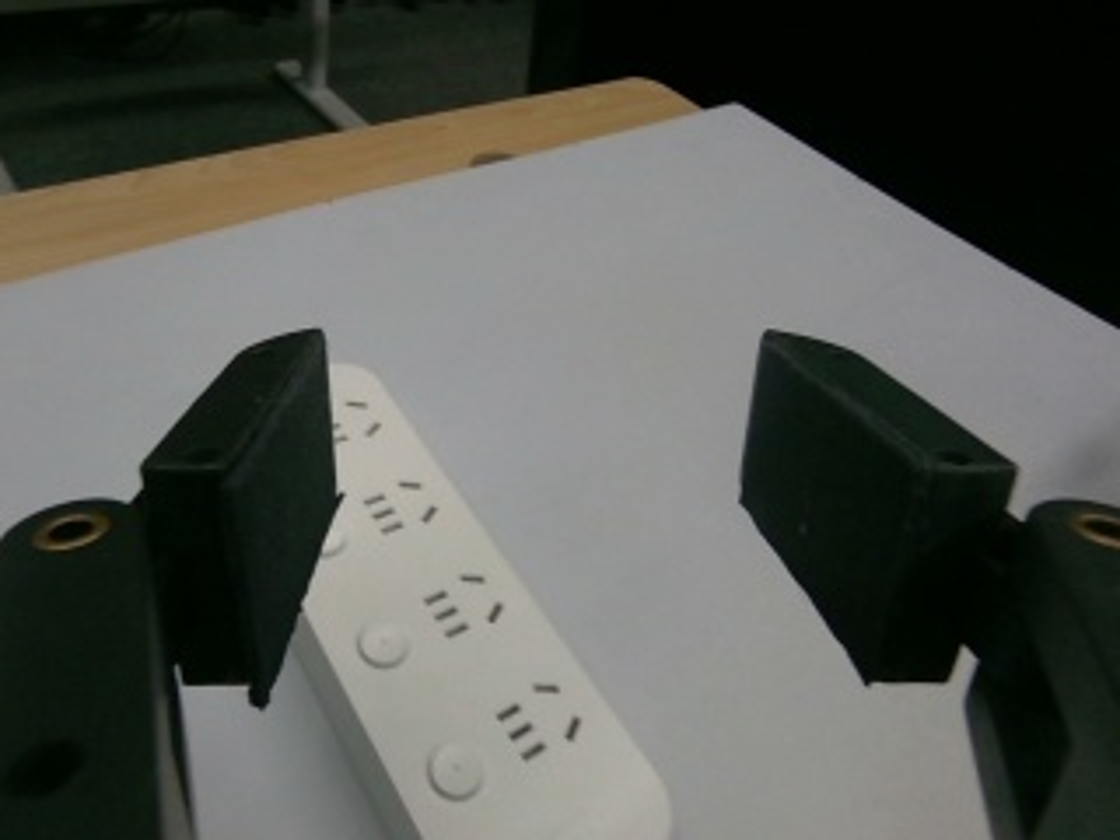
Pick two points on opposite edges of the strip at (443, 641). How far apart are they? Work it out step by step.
Physical span ~ 7.0 cm
Endpoints: (334, 718), (523, 586)
Span in pixels = sqrt((523 - 334)**2 + (718 - 586)**2) = 231 px
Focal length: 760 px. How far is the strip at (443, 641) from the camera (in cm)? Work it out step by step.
Distance = focal length * physical span / span in pixels = 760 * 7.0 / 231 = 23.0 cm
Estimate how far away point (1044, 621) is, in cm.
6.6
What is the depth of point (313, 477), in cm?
10.1
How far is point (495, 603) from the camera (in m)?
0.24
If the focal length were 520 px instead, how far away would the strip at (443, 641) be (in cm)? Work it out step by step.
Distance = focal length * physical span / span in pixels = 520 * 7.0 / 231 = 15.8 cm
